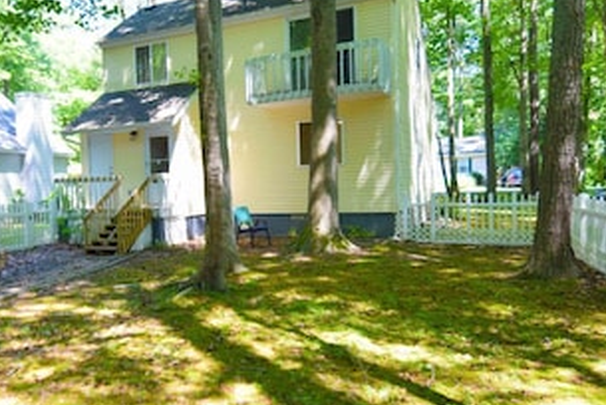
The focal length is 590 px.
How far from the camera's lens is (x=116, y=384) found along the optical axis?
5311 mm

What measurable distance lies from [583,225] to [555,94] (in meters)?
3.37

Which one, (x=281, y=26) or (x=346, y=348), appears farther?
(x=281, y=26)

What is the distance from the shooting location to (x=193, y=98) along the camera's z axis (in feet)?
58.9

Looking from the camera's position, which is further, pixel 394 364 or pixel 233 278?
pixel 233 278

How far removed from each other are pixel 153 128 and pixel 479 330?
42.1 ft

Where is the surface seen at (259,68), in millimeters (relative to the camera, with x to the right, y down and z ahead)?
(-1474, -4158, 18467)

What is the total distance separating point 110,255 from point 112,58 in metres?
9.20

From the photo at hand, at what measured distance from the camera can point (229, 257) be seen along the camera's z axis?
10.3 m

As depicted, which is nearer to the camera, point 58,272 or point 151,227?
point 58,272

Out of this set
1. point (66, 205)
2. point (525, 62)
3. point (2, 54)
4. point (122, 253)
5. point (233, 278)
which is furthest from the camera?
point (2, 54)

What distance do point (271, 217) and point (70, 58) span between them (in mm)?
28414

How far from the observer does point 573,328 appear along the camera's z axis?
7525 mm

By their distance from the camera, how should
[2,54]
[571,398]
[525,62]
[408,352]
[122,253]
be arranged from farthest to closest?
[2,54]
[525,62]
[122,253]
[408,352]
[571,398]

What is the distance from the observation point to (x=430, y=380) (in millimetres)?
5650

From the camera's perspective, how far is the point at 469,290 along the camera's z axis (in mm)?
9726

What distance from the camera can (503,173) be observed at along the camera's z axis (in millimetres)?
54180

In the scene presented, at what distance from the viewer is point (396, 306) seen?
28.0ft

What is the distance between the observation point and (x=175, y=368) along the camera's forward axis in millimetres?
5807

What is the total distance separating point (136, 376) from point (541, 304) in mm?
5700

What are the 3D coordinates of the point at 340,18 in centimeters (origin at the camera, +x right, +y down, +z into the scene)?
(97, -558, 1864)

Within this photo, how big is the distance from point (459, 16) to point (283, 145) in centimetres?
1626

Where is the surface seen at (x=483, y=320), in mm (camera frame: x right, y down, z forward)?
(2107, 1452, 7870)
